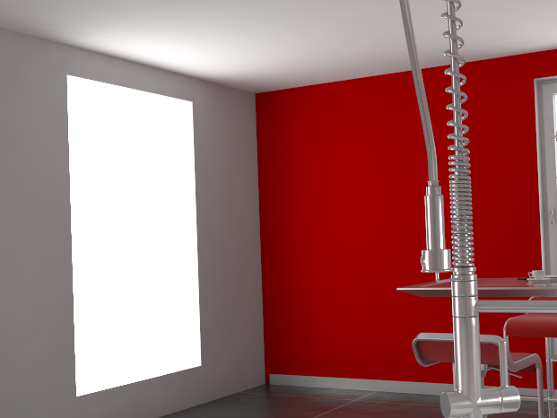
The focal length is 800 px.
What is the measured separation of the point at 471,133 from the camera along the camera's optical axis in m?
6.10

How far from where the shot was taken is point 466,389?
1.22 meters

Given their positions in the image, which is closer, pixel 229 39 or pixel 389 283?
pixel 229 39

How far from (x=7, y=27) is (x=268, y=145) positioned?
2.73m

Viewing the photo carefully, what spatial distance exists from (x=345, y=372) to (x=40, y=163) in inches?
120

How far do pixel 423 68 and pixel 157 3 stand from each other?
259 cm

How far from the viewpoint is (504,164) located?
19.5 ft

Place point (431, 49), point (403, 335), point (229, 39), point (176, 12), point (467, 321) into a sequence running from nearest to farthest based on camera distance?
point (467, 321) < point (176, 12) < point (229, 39) < point (431, 49) < point (403, 335)

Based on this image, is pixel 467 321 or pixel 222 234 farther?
pixel 222 234

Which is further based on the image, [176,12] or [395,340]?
[395,340]

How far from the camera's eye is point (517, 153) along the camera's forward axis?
19.4 feet

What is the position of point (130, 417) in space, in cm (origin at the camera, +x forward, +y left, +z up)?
(564, 104, -147)

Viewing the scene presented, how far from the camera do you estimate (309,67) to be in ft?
20.4

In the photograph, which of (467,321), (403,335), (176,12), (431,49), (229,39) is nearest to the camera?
(467,321)

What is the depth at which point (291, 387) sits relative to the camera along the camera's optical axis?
6816 millimetres

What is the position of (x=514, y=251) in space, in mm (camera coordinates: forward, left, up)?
(5901, -1781, -321)

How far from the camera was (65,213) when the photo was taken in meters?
5.25

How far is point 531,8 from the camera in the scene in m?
4.72

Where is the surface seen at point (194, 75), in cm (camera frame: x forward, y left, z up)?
(640, 67, 106)

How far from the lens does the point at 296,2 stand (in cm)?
452

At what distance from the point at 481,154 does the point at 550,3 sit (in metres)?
1.64

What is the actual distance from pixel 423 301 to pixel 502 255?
29.5 inches

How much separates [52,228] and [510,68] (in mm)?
3494
